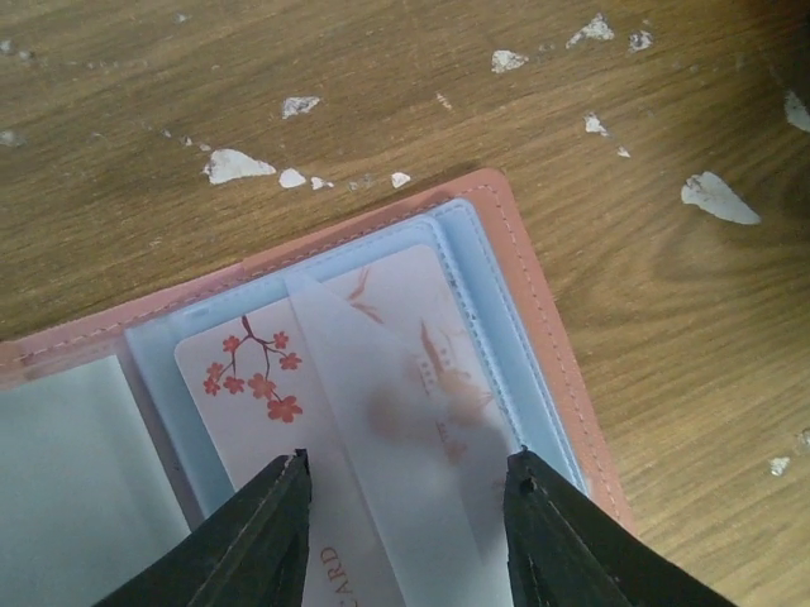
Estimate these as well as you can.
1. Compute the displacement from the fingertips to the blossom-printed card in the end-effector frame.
It's 0.030 m left, 0.021 m up and 0.009 m forward.
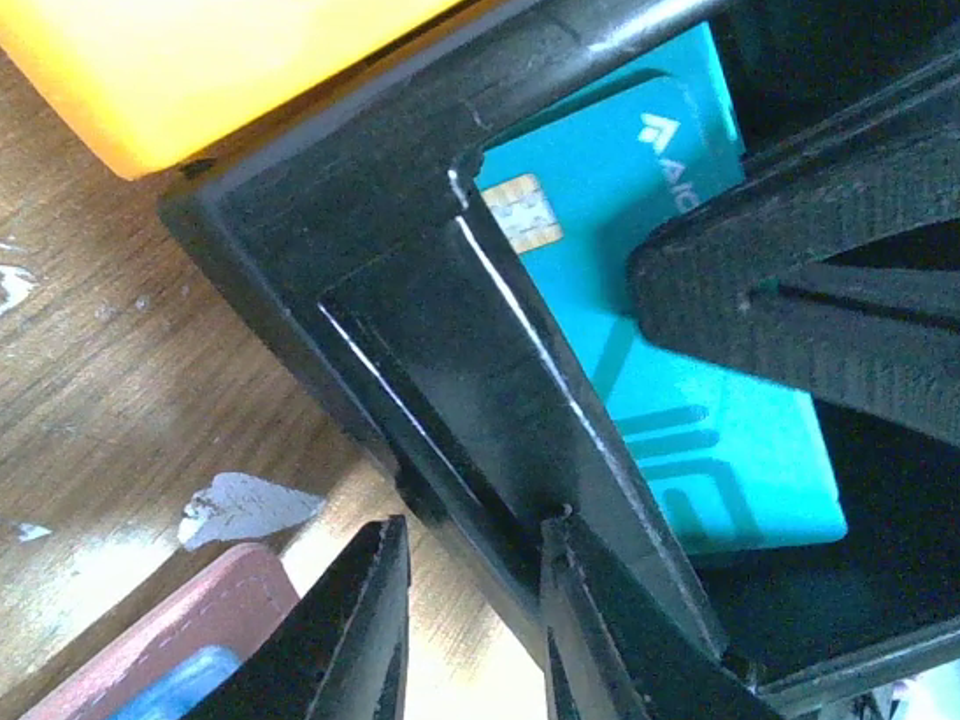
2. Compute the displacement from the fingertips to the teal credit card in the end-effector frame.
It's 0.039 m right, 0.009 m up and 0.015 m forward.
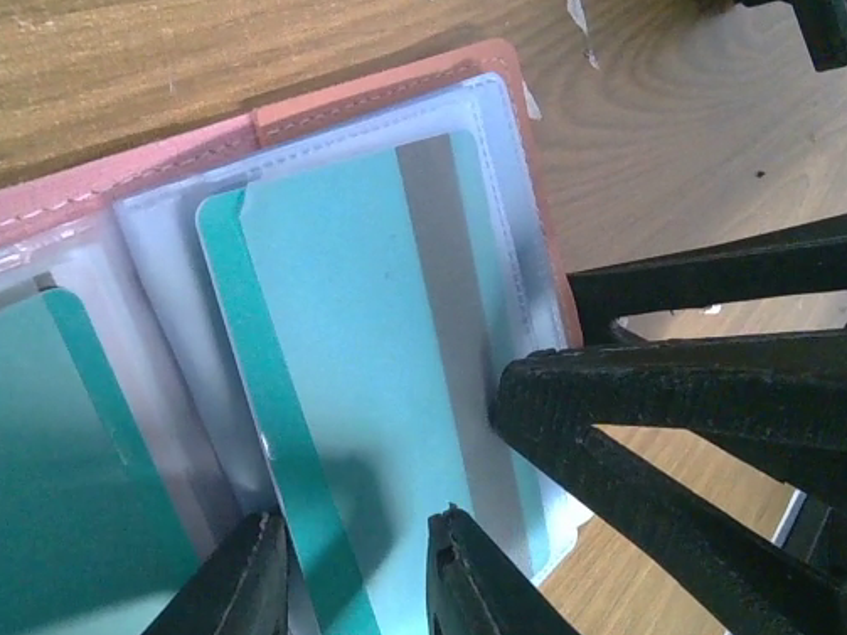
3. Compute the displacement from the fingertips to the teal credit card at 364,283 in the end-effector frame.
It's 0.001 m right, 0.034 m up and 0.020 m forward.
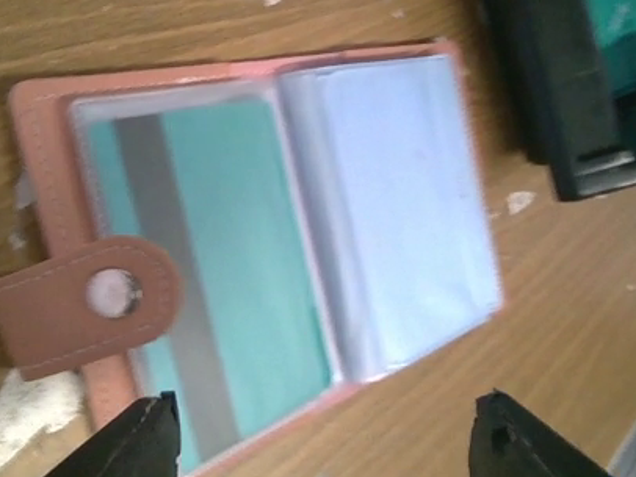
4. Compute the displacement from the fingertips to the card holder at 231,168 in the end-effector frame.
It's 0.024 m left, 0.012 m up and 0.082 m forward.
